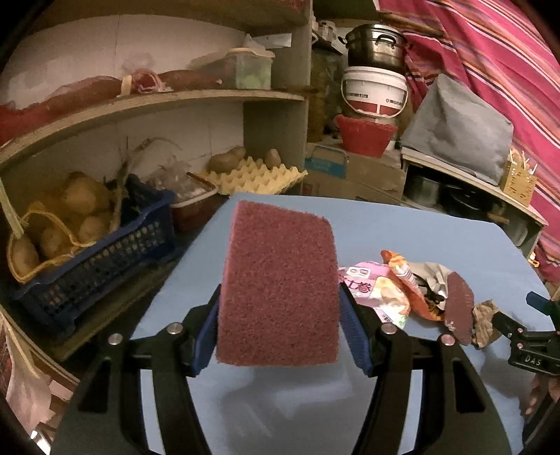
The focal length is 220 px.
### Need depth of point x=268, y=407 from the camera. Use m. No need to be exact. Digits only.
0.13

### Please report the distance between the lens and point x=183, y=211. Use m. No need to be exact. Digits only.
0.42

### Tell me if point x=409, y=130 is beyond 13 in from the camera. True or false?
True

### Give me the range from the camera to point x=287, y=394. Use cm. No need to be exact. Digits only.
14

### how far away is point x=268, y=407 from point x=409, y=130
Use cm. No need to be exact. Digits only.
105

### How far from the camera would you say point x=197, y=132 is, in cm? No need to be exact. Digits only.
61

